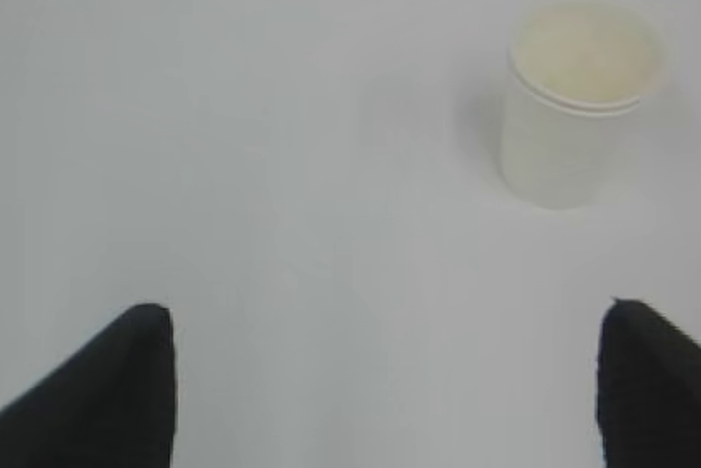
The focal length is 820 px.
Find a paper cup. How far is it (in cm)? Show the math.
Pixel: (585, 59)
Edges: (515, 191), (617, 6)
Apparent span = √((617 − 515)² + (191 − 6)²) = 211 px
True span ≈ 10.4 cm
Distance from the camera = focal length × true span ÷ apparent span = 820 × 10.4 ÷ 211 = 40.4 cm
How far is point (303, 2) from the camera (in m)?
0.533
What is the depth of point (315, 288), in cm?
38.9
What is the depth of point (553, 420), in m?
0.349
